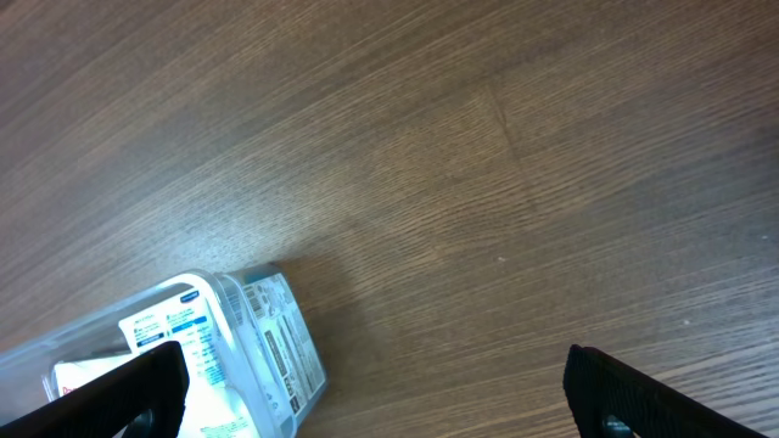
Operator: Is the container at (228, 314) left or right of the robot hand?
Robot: left
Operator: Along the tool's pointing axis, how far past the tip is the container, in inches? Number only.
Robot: 4.7
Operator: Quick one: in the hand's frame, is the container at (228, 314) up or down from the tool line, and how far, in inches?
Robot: down: 3.1
